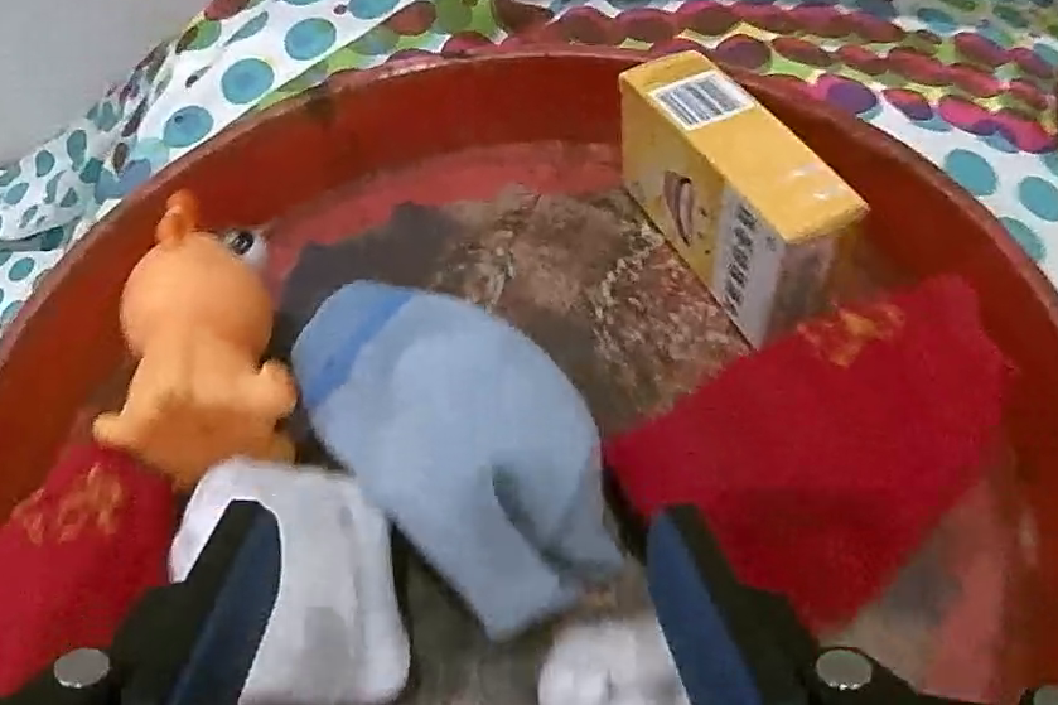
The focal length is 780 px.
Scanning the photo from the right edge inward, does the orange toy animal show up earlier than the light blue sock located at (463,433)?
no

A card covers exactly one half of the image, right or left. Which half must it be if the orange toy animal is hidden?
left

